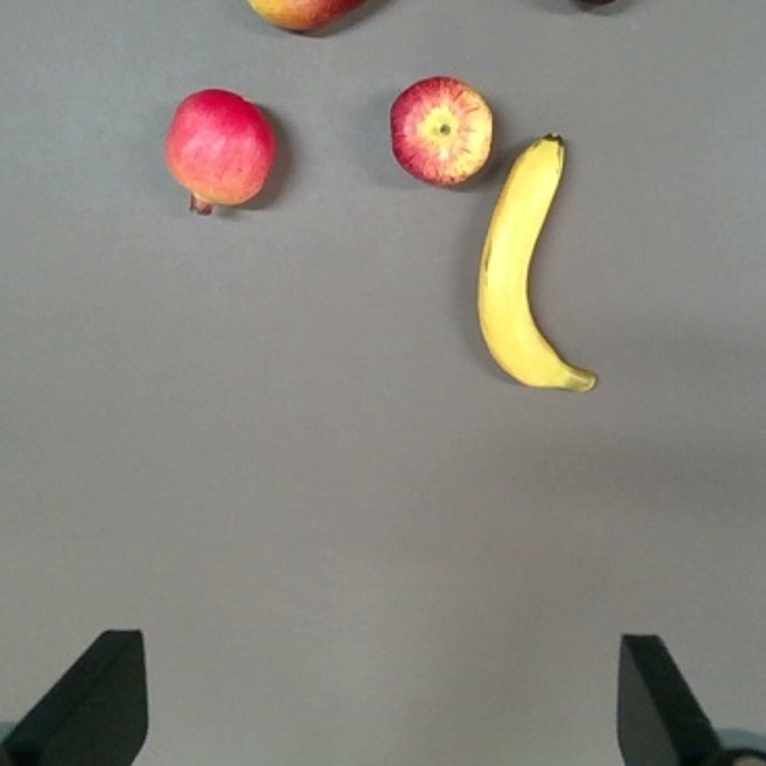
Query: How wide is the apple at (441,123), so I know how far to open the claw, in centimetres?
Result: About 6.7 centimetres.
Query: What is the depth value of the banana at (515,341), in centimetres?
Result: About 59.8 centimetres.
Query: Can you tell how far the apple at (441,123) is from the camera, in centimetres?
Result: About 54.1 centimetres.
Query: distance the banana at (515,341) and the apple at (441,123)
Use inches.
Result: About 6.5 inches.
